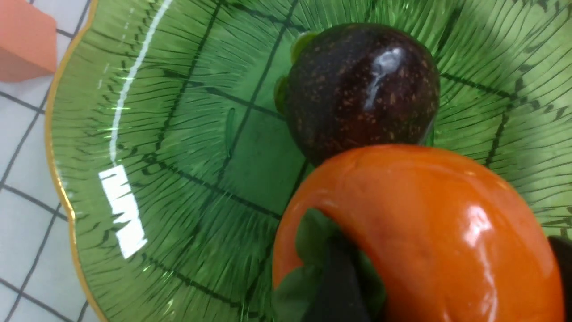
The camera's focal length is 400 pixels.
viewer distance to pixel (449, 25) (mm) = 202
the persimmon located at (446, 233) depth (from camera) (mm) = 86
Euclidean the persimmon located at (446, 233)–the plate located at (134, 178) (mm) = 167
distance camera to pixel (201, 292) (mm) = 199
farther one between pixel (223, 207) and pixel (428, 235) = pixel (223, 207)
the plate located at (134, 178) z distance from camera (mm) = 208
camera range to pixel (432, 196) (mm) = 91
